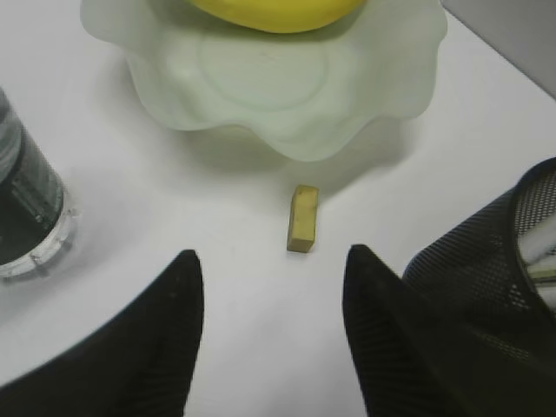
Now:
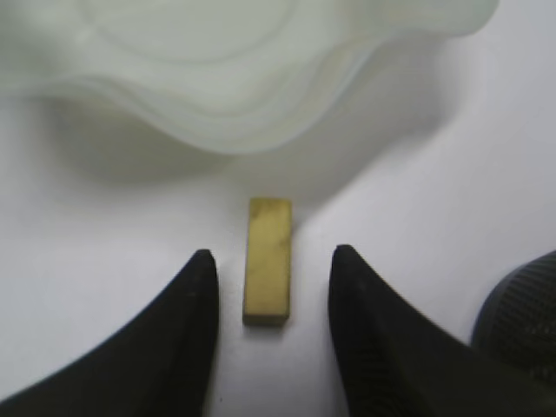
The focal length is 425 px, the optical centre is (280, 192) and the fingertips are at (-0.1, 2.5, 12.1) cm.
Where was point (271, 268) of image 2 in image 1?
[307, 218]
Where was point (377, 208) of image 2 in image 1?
[363, 200]
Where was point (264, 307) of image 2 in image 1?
[303, 235]
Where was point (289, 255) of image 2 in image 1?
[315, 216]
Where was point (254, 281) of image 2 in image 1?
[297, 223]
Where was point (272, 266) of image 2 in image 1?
[308, 217]
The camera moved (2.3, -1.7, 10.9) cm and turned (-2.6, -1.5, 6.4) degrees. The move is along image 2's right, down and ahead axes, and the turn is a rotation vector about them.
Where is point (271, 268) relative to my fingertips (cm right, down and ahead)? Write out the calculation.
In image 1: (307, 218)
Lens distortion: small
With the camera's turn undone = (307, 218) rotated by (2.6, 1.5, -6.4) degrees = (320, 195)
Parallax in y = 195 − 268 = -73 px
Pixels from centre = 195 − 192 = 3 px
Depth = (focal length × move down − pixels from centre × move ahead) ÷ parallax = (425 × (-1.7) − 3 × 10.9) ÷ (-73) = (-722.5 − 32.7) ÷ (-73) = -755.2 ÷ (-73) = 10.3 cm
Right of the camera = (x − centre x) × depth ÷ focal length = (271 − 280) × 10.3 ÷ 425 = -0.2 cm
Down from the camera = (y − centre y) × depth ÷ focal length = (268 − 192) × 10.3 ÷ 425 = 1.8 cm
Offset = (right, down, depth) − fingertips = (-0.2, 1.8, 10.3) − (-0.1, 2.5, 12.1) = (-0.1, -0.7, -1.8) cm
Would closing now pinch that exact spot? maybe
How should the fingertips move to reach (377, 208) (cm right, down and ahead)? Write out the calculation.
In image 1: (363, 200)
Lens distortion: small
With the camera's turn undone = (363, 200) rotated by (2.6, 1.5, -6.4) degrees = (374, 171)
Parallax in y = 171 − 208 = -37 px
Pixels from centre = 171 − 192 = -21 px
Depth = (focal length × move down − pixels from centre × move ahead) ÷ parallax = (425 × (-1.7) − (-21) × 10.9) ÷ (-37) = (-722.5 − (-228.9)) ÷ (-37) = -493.6 ÷ (-37) = 13.3 cm
Right of the camera = (x − centre x) × depth ÷ focal length = (377 − 280) × 13.3 ÷ 425 = 3.0 cm
Down from the camera = (y − centre y) × depth ÷ focal length = (208 − 192) × 13.3 ÷ 425 = 0.5 cm
Offset = (right, down, depth) − fingertips = (3.0, 0.5, 13.3) − (-0.1, 2.5, 12.1) = (3.1, -2.0, 1.2) cm
Would closing now pinch that exact spot? no
